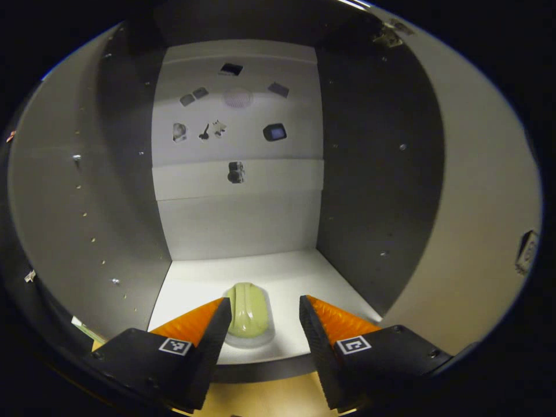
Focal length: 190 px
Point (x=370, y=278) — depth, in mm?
Roughly 253 millimetres
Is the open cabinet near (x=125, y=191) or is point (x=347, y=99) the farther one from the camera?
Point (x=347, y=99)
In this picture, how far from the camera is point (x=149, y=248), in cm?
Roughly 26.3 centimetres
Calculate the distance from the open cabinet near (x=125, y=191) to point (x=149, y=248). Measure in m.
Roughly 0.127 metres
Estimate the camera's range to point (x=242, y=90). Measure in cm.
Roughly 31.2 centimetres
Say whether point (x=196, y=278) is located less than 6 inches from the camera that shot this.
Nope
